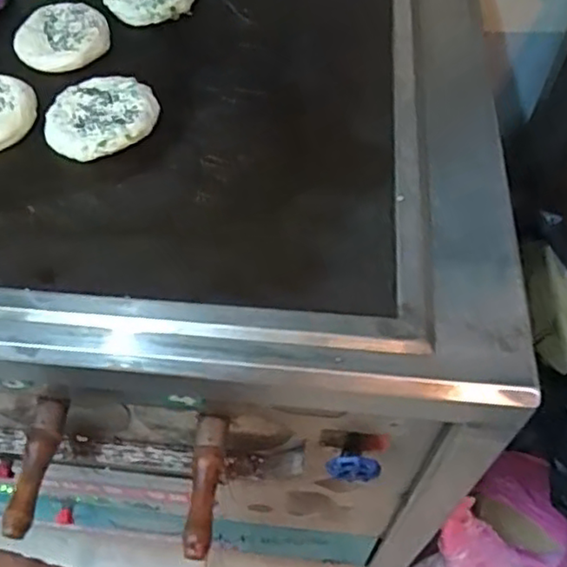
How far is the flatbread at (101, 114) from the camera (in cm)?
72.9
